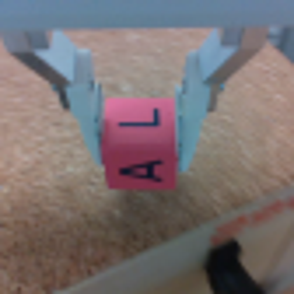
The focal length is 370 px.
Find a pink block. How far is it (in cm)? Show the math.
Location: (138, 152)
Opposite edges: (140, 99), (140, 187)
Size in pixels = 187 - 99 = 88 px
Real size ~ 4.8 cm
Depth = focal length * real size / size in pixels = 370 * 4.8 / 88 = 20.2 cm
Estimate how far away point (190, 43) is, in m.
0.319
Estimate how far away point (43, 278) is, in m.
0.193
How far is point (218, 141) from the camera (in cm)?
24.7
